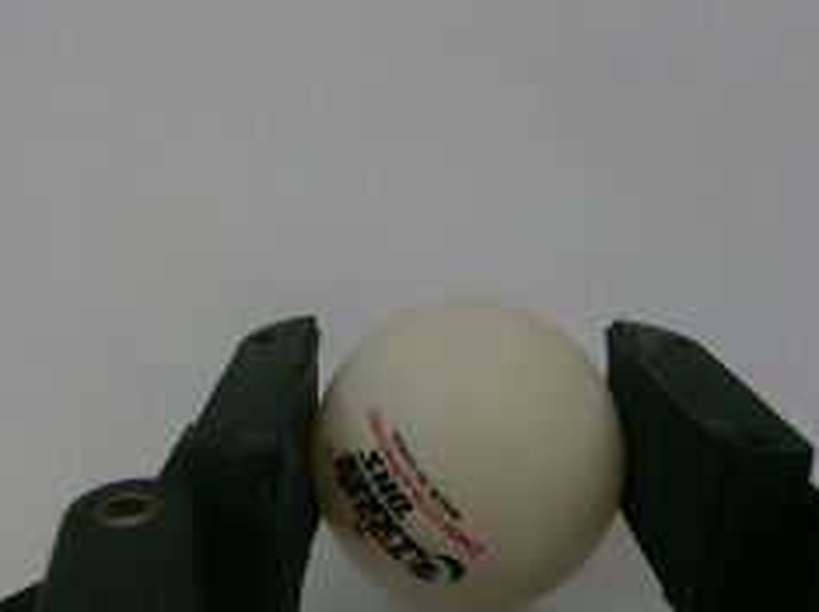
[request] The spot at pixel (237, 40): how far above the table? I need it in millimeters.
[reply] About 0 mm
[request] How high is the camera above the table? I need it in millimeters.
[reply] About 135 mm
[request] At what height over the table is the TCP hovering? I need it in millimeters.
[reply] About 38 mm
